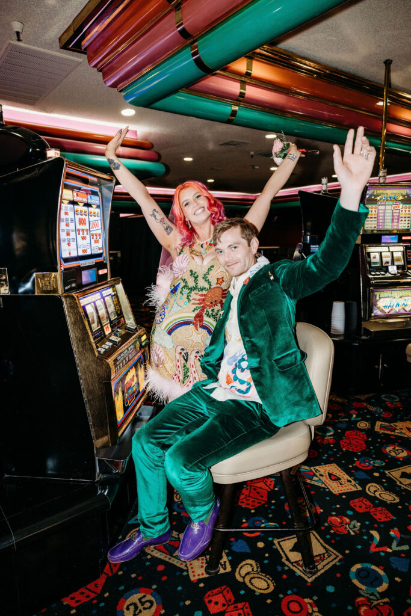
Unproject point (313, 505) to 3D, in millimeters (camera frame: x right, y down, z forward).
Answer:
(596, 1091, 2076)

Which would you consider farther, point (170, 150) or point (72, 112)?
point (170, 150)

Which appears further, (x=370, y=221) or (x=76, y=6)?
(x=370, y=221)

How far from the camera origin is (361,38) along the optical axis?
299 cm

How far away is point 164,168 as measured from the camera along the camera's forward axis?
5.67m

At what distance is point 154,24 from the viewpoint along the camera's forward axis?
81.2 inches

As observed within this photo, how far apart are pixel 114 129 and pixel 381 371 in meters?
4.88

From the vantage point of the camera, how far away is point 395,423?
301 centimetres

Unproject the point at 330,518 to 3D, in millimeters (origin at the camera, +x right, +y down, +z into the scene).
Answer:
(653, 1105, 1965)

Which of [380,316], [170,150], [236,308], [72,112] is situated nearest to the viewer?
[236,308]

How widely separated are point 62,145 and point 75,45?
1.91 meters

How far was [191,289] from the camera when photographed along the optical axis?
2.00m

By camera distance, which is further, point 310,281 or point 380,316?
point 380,316

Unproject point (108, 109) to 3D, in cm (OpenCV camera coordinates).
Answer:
(-121, -248, 468)

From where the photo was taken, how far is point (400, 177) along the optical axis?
1006cm

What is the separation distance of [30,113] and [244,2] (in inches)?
170

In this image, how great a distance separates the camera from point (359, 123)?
12.0 feet

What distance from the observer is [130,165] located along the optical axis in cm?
520

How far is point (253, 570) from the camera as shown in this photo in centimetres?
165

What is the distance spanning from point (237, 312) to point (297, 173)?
8273 millimetres

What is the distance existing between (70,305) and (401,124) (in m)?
4.14

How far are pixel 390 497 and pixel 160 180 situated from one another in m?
8.91

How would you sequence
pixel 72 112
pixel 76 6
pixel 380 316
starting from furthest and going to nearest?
pixel 72 112, pixel 380 316, pixel 76 6
